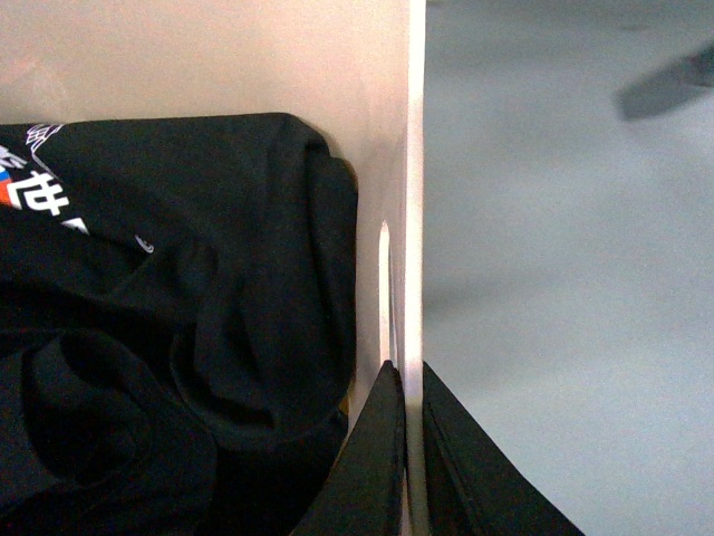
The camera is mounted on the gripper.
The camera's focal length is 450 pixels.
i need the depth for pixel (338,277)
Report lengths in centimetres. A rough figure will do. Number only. 21
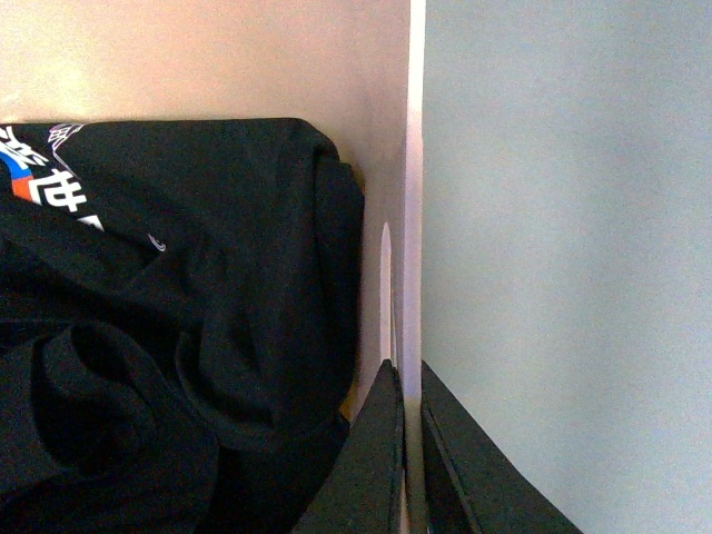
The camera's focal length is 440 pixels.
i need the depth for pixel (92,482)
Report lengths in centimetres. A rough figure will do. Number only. 23
